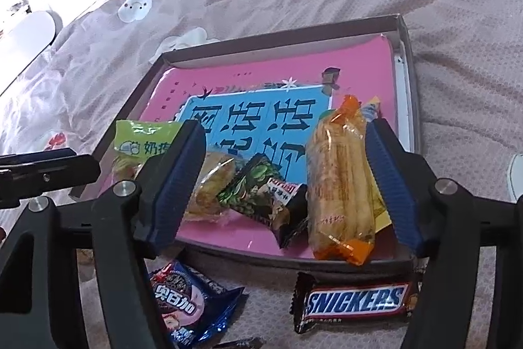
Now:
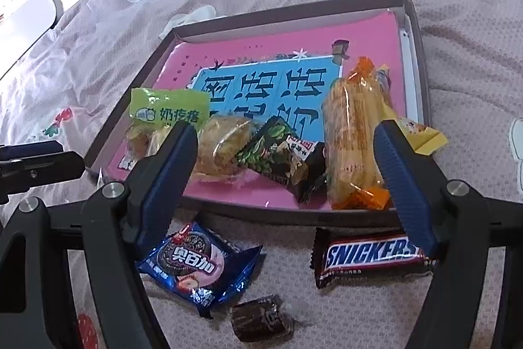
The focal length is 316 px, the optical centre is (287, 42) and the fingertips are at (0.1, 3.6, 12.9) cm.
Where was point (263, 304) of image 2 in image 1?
[241, 346]
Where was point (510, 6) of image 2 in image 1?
[512, 29]
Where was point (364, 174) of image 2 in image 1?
[344, 225]
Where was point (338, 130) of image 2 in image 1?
[319, 177]
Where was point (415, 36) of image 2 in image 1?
[409, 64]
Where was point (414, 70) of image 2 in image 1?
[407, 100]
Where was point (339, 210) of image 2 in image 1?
[319, 259]
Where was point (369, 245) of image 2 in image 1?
[351, 294]
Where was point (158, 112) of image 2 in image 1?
[142, 146]
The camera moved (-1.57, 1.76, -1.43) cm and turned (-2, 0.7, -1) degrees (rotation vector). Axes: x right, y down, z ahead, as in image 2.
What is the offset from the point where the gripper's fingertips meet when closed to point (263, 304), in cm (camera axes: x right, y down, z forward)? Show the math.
Same point in image 1: (241, 346)
Lens distortion: too large to triangulate
Depth by eye ≈ 13.0 cm
Right of the camera ≈ -1.4 cm
Down from the camera ≈ 14.5 cm
From the fingertips = (right, down, depth) - fingertips = (-1.4, 14.5, 13.0) - (0.1, 3.6, 12.9) = (-1.5, 10.9, 0.1) cm
Would the fingertips close on that exact spot? no
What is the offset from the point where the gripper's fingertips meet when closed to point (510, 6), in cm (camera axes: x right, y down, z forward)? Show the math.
Same point in image 1: (512, 29)
Lens distortion: too large to triangulate
Depth by eye ≈ 24.7 cm
Right of the camera ≈ 21.5 cm
Down from the camera ≈ -3.5 cm
From the fingertips = (right, down, depth) - fingertips = (21.5, -3.5, 24.7) - (0.1, 3.6, 12.9) = (21.4, -7.1, 11.8) cm
Would the fingertips close on that exact spot? no
